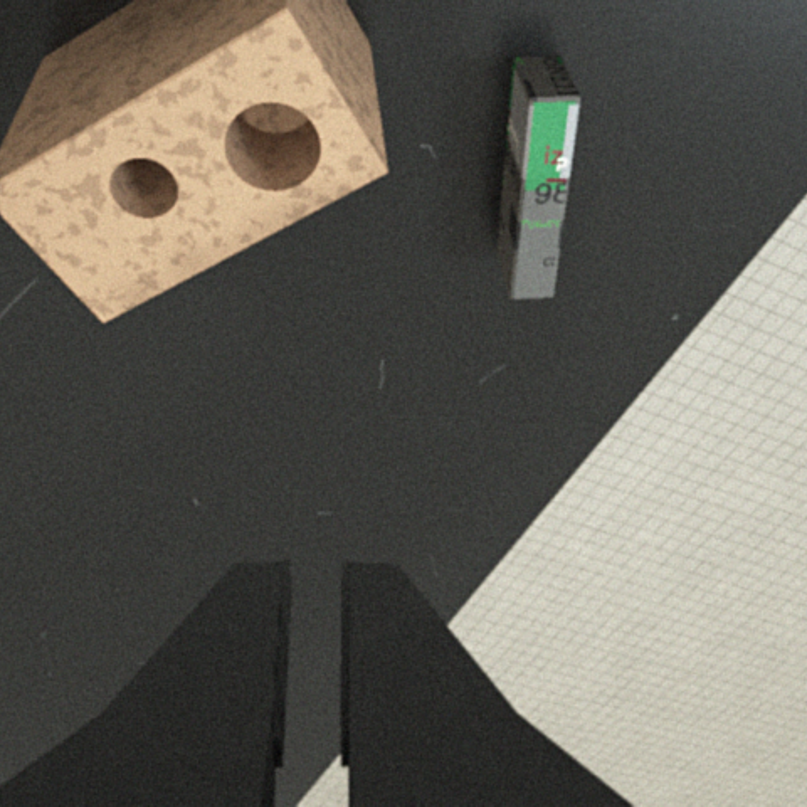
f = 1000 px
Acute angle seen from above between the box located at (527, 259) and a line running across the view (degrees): 89
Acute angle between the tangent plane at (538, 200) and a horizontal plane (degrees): 0
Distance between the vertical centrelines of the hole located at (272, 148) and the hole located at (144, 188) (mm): 25
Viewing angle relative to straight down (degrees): 42
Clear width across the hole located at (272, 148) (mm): 17
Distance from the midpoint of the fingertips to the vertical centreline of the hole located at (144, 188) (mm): 31
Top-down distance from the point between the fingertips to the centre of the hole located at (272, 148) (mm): 17
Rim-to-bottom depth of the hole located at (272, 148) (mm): 24
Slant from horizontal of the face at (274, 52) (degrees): 0
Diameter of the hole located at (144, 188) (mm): 12
